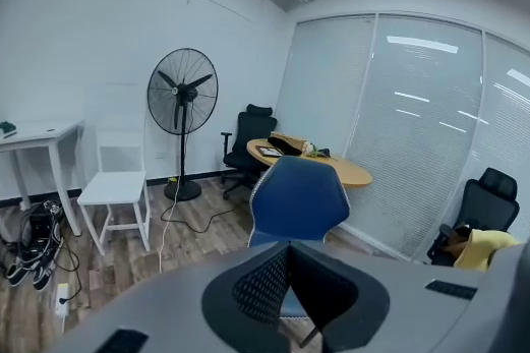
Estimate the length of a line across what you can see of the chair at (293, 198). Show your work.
Real size ≈ 43.6 cm
Endpoints: (250, 202), (346, 194)
Size in the image = sqrt((346 - 250)^2 + (202 - 194)^2) = 96 px
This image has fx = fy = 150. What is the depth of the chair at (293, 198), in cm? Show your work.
Depth = focal length * real size / size in the image = 150 * 43.6 / 96 = 68.1 cm
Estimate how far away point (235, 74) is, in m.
1.64
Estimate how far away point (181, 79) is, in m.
1.08
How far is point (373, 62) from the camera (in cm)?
121.1
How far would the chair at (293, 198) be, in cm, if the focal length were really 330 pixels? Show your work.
Depth = focal length * real size / size in the image = 330 * 43.6 / 96 = 149.9 cm
